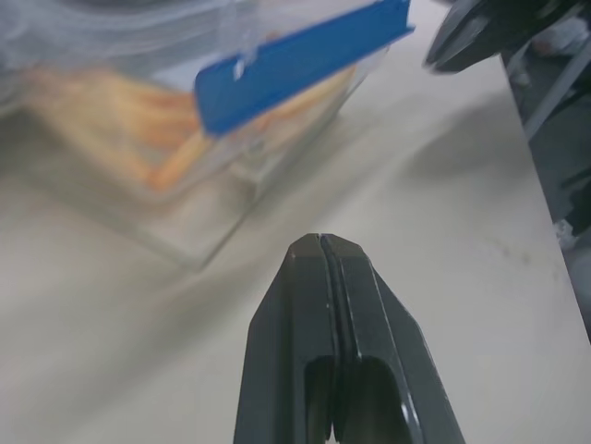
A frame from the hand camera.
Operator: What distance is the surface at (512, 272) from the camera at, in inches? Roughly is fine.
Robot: About 7 in.
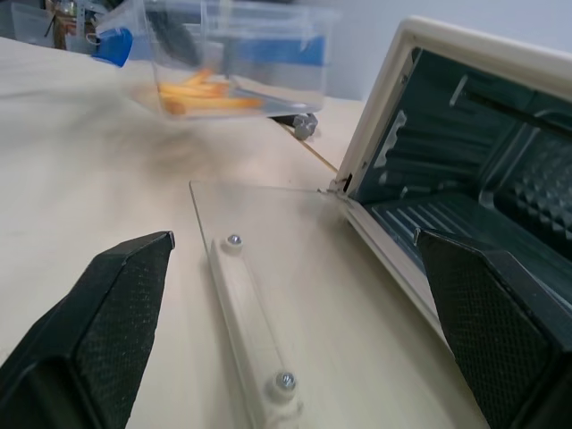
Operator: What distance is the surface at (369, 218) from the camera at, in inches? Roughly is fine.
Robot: About 12 in.
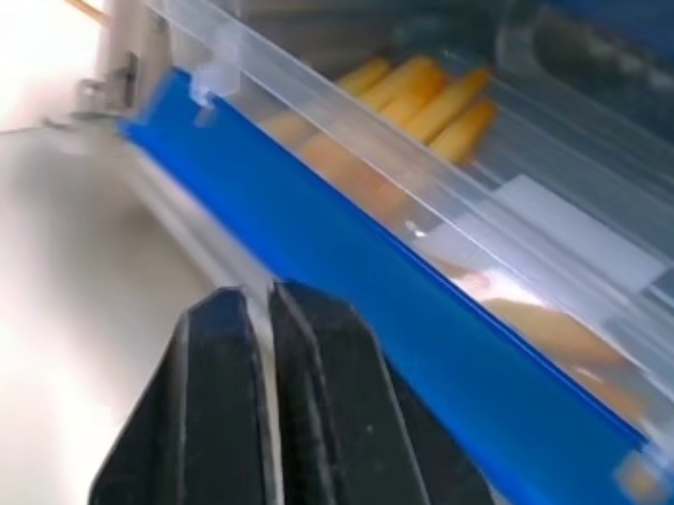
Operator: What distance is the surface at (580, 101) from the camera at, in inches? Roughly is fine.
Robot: About 13 in.
